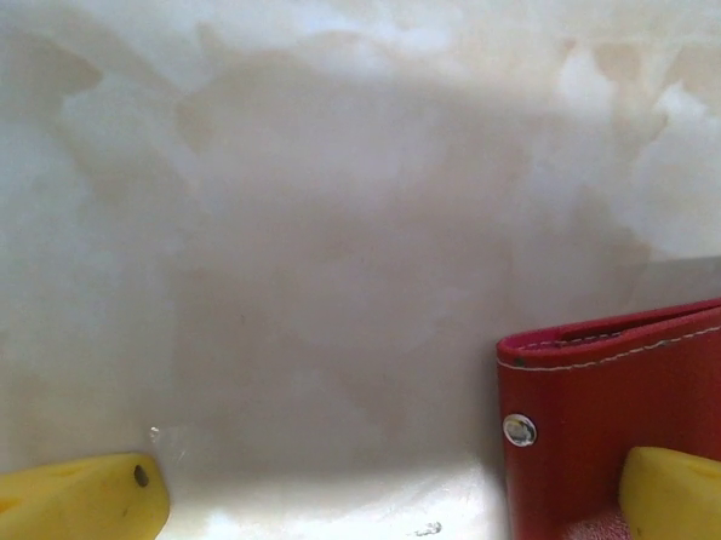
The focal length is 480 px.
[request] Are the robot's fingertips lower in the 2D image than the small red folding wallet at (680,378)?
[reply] Yes.
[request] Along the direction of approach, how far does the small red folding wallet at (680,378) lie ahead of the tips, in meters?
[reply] Roughly 0.007 meters.
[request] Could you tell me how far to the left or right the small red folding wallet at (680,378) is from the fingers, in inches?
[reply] It's 2.3 inches to the right.
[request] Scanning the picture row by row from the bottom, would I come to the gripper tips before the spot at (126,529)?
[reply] No.
